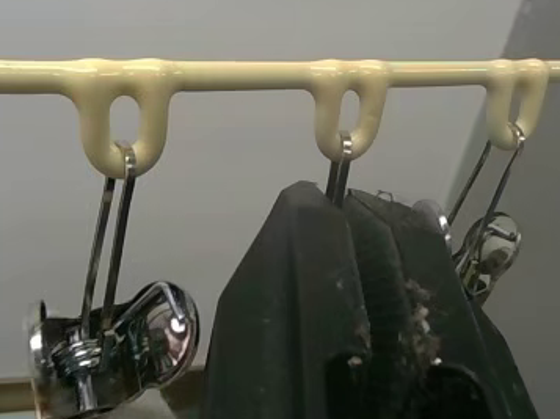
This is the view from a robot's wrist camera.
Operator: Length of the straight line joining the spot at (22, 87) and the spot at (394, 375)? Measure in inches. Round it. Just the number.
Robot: 3
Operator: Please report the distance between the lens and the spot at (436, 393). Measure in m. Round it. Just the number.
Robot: 0.07
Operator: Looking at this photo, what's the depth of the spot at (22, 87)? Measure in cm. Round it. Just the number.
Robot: 10
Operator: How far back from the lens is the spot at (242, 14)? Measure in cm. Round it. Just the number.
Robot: 66
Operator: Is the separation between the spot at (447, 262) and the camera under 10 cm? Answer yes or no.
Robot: Yes
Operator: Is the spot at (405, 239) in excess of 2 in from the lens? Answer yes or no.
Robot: Yes
